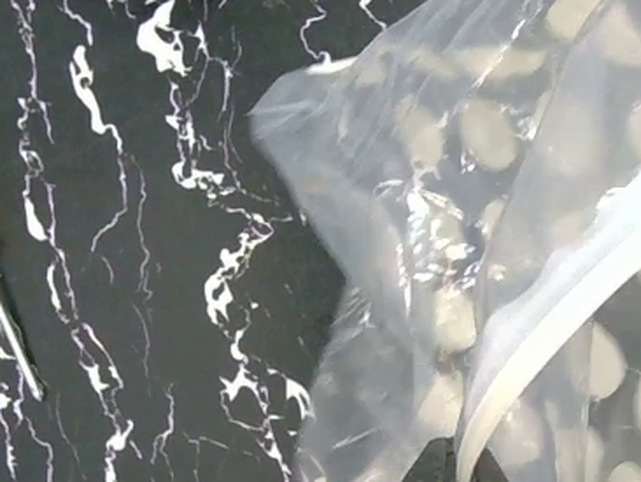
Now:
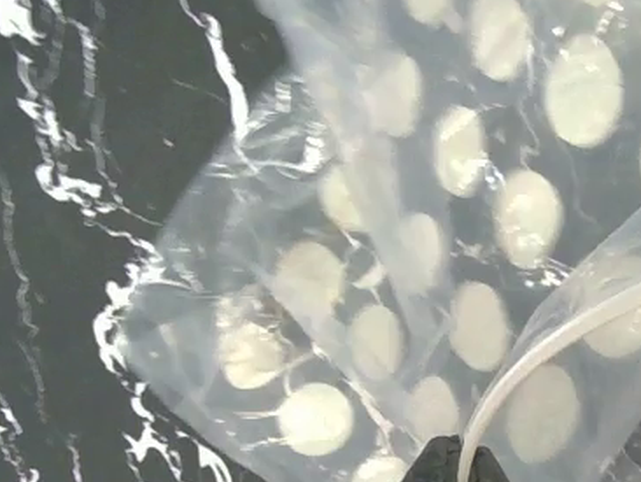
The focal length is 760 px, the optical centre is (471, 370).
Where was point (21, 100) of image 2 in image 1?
[168, 116]
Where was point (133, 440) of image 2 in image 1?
[228, 382]
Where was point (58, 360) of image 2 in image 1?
[168, 317]
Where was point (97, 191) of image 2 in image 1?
[220, 179]
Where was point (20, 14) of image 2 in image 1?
[175, 55]
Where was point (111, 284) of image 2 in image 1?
[224, 251]
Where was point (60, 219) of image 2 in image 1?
[186, 203]
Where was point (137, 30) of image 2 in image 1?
[267, 63]
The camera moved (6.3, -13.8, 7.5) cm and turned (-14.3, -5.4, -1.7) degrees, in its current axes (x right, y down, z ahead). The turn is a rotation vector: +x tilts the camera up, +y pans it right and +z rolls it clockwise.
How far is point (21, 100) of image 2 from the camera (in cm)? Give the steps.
Same point in image 1: (168, 116)
Lens distortion: small
Without the rotation = (168, 116) rotated by (14.3, 5.4, 1.7) degrees = (227, -115)
Shift in y = -115 - 100 = -215 px
Pixels from centre = -115 - 370 = -485 px
Depth = (focal length * move down - pixels from centre * move ahead) / shift = (760 * (-13.8) - (-485) * 7.5) / (-215) = (-10488 - (-3637.5)) / (-215) = -6850.5 / (-215) = 31.9 cm
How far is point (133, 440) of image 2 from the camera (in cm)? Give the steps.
Same point in image 1: (228, 382)
Lens distortion: small
Without the rotation = (228, 382) rotated by (14.3, 5.4, 1.7) degrees = (302, 185)
Shift in y = 185 - 440 = -255 px
Pixels from centre = 185 - 370 = -185 px
Depth = (focal length * move down - pixels from centre * move ahead) / shift = (760 * (-13.8) - (-185) * 7.5) / (-255) = (-10488 - (-1387.5)) / (-255) = -9100.5 / (-255) = 35.7 cm
